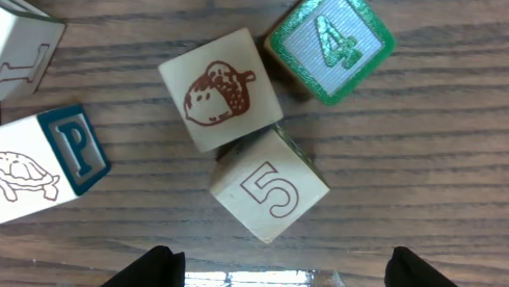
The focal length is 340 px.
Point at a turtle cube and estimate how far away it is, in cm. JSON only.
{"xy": [30, 163], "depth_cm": 10.6}
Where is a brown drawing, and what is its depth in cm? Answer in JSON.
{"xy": [217, 94], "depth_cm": 10.4}
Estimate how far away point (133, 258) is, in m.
0.150
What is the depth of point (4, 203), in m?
0.109
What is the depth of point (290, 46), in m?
0.101
